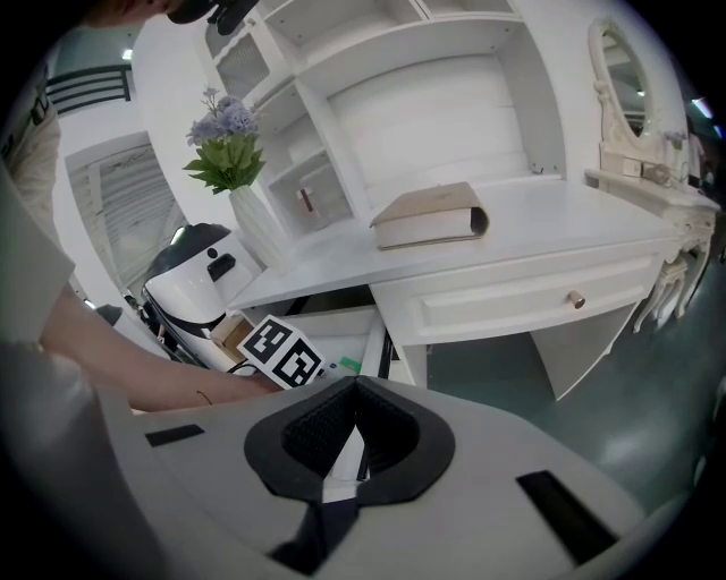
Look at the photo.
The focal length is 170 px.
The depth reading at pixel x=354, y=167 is 0.563 m.
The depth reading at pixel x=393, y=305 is 0.242 m.
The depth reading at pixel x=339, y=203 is 0.708 m.
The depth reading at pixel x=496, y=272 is 0.172 m.
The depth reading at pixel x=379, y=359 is 0.276 m.
